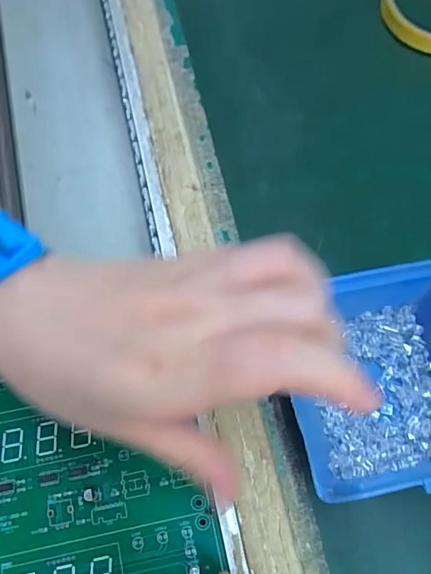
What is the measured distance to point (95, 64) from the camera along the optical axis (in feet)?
1.79

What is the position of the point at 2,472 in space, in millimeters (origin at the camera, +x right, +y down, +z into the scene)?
(-117, 103, 217)

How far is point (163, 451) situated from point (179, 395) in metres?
0.04

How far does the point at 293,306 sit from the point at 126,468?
14.2 centimetres

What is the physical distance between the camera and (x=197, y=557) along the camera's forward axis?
0.648 ft

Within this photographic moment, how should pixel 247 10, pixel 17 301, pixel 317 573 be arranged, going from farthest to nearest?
1. pixel 247 10
2. pixel 317 573
3. pixel 17 301

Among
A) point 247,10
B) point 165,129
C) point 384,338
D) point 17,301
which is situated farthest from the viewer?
point 247,10

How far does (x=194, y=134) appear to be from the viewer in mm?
318

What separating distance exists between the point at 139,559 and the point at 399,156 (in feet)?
1.02

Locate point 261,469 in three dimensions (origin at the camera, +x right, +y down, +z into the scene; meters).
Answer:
(0.024, 0.098, 0.212)

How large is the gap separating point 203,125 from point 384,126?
0.424 ft

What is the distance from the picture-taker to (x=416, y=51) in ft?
1.20

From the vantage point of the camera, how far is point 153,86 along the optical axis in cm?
34.1

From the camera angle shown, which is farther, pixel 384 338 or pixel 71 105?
pixel 71 105

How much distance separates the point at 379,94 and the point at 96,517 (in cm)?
34.2

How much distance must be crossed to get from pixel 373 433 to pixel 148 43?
0.31m

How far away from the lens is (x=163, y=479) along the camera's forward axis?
0.712 ft

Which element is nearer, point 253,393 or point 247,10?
point 253,393

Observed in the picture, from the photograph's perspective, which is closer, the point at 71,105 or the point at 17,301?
the point at 17,301

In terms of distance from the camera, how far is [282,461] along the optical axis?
214 mm

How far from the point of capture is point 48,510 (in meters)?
0.21

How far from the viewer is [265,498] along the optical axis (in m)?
0.20

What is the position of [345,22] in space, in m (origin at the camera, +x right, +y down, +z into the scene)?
(0.096, -0.185, 0.384)
